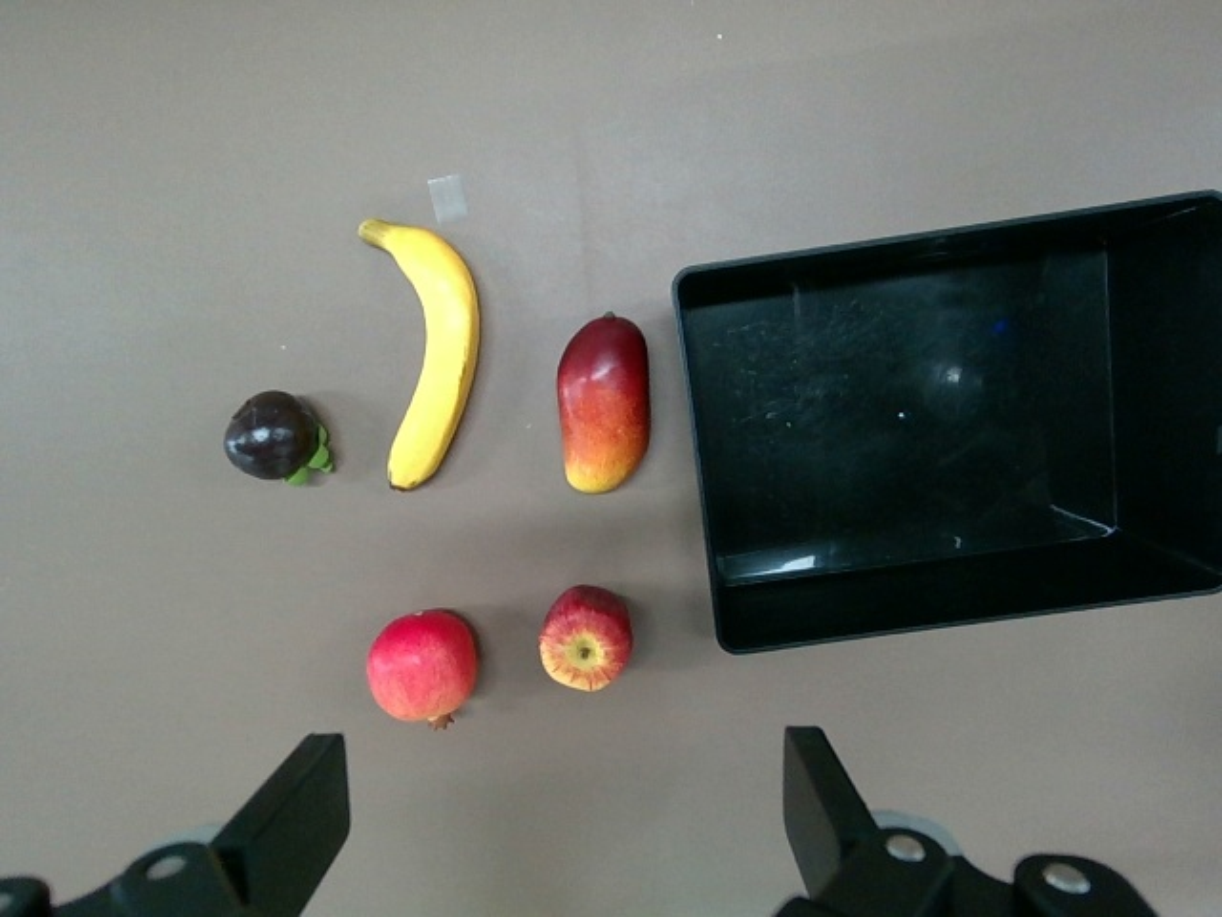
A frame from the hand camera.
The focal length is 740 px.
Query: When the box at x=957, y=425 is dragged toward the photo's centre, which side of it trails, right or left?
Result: Right
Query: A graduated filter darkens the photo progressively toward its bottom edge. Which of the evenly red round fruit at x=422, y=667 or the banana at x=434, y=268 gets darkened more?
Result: The evenly red round fruit
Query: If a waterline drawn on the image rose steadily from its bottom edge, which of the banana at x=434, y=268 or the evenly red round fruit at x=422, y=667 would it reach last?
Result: The banana
